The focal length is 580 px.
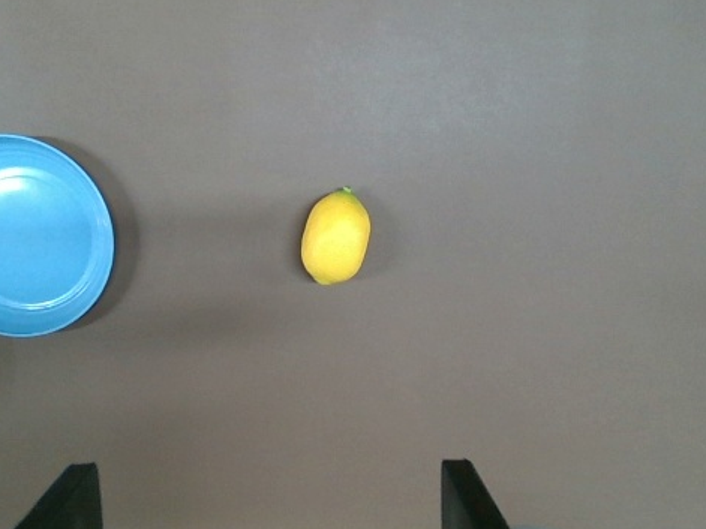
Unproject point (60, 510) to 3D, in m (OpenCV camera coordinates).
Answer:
(-0.063, 0.053, 0.121)

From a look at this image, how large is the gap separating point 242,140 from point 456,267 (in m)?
0.249

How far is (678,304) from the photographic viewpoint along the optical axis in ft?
2.030

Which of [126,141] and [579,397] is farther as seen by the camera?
[579,397]

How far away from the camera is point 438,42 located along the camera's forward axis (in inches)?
21.74

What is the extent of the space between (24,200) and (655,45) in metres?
0.626

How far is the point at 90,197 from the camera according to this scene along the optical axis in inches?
21.43

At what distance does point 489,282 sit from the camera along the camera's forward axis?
60.2 cm

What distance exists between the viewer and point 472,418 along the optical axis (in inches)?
24.85

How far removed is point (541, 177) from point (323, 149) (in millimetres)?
217

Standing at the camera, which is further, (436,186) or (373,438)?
(373,438)

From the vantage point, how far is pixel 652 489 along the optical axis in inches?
25.99

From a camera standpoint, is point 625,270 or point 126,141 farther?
point 625,270

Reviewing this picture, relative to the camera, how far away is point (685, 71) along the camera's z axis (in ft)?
1.876

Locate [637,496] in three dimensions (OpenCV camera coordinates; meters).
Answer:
(0.313, 0.256, 0.661)

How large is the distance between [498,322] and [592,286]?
0.102 metres

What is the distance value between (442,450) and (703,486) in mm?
292

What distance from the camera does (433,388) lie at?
0.622 metres

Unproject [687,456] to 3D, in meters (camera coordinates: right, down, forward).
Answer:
(0.362, 0.208, 0.654)

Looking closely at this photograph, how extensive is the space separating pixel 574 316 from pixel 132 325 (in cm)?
45.8

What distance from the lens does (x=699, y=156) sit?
1.932 feet
